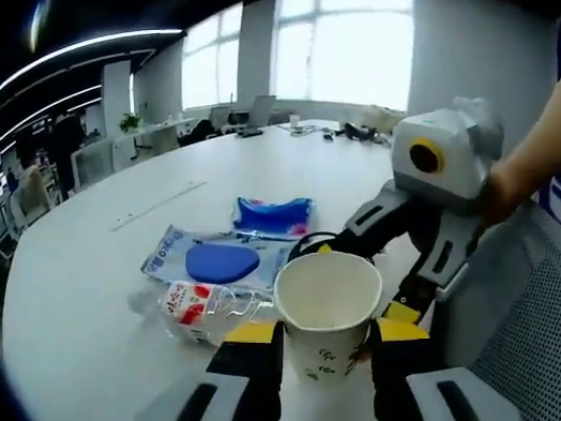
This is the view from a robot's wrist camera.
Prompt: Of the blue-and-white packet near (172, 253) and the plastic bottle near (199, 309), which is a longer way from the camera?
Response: The blue-and-white packet.

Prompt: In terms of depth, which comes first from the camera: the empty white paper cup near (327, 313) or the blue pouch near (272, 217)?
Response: The empty white paper cup.

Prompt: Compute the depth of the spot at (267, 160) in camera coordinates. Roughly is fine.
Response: 75 cm.

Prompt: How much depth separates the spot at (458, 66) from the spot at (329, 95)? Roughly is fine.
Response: 102 cm.

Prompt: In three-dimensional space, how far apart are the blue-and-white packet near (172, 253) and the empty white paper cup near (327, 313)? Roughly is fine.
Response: 26 cm.

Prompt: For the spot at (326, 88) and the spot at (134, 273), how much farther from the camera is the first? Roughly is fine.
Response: 200 cm.

